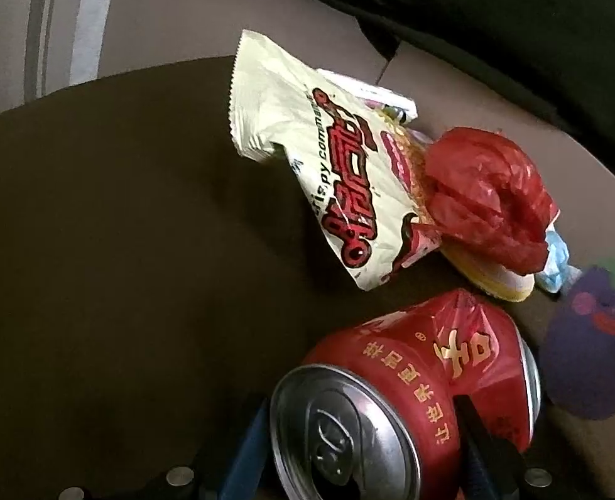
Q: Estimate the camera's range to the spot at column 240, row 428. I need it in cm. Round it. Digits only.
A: 9
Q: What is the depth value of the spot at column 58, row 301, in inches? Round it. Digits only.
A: 5
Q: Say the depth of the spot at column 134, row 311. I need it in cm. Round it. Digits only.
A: 15
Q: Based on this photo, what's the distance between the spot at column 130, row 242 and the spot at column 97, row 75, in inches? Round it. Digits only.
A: 25
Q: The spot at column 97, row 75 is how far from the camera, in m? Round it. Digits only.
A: 0.59
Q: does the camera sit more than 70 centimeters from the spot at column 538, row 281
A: No.
